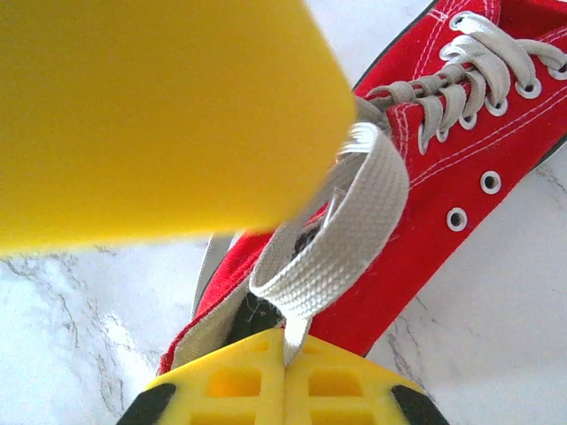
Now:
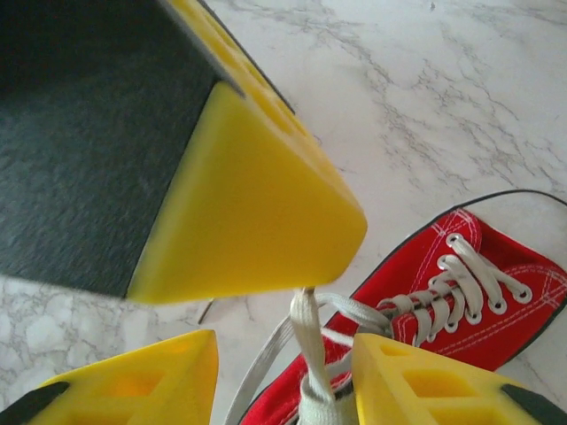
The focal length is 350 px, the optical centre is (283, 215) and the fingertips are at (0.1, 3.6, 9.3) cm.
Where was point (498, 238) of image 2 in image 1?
[524, 2]
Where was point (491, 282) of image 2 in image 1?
[520, 57]
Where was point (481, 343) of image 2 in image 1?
[507, 141]
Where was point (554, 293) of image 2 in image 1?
out of view
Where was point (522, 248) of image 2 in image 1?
[559, 6]
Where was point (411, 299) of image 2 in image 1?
[412, 86]
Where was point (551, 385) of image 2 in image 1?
out of view
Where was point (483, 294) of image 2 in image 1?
[510, 73]
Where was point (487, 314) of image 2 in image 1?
[515, 101]
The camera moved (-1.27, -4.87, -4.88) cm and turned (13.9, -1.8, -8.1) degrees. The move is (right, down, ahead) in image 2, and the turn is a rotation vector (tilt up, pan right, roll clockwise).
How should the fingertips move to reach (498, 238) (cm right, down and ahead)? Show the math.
Match in image 1: (524, 2)
Lens distortion: small
Corrected for the turn = (524, 2) rotated by (-13.9, 1.8, 8.1) degrees = (536, 134)
Shift in y = 134 - 238 = -104 px
Pixels from centre = 134 - 215 = -81 px
Depth = (focal length · move down - pixels from centre · move ahead) / shift = (350 · (-4.87) - (-81) · (-4.88)) / (-104) = (-1704.5 - 395.28) / (-104) = -2099.78 / (-104) = 20.2 cm
Right of the camera ≈ 12.6 cm
Down from the camera ≈ 1.4 cm
From the fingertips = (right, down, depth) - fingertips = (12.6, 1.4, 20.2) - (0.1, 3.6, 9.3) = (12.5, -2.2, 10.9) cm
Would closing now pinch that exact spot? no
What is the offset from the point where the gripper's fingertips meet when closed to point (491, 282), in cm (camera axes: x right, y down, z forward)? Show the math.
Match in image 1: (520, 57)
Lens distortion: small
Corrected for the turn = (520, 57) rotated by (-13.9, 1.8, 8.1) degrees = (534, 181)
Shift in y = 181 - 282 = -101 px
Pixels from centre = 181 - 215 = -34 px
Depth = (focal length · move down - pixels from centre · move ahead) / shift = (350 · (-4.87) - (-34) · (-4.88)) / (-101) = (-1704.5 - 165.92) / (-101) = -1870.42 / (-101) = 18.5 cm
Right of the camera = (x - centre x) · depth / focal length = (491 - 283) · 18.5 / 350 = 11.0 cm
Down from the camera = (y - centre y) · depth / focal length = (282 - 215) · 18.5 / 350 = 3.5 cm
From the fingertips = (right, down, depth) - fingertips = (11.0, 3.5, 18.5) - (0.1, 3.6, 9.3) = (10.9, -0.1, 9.2) cm
Would closing now pinch that exact spot? no
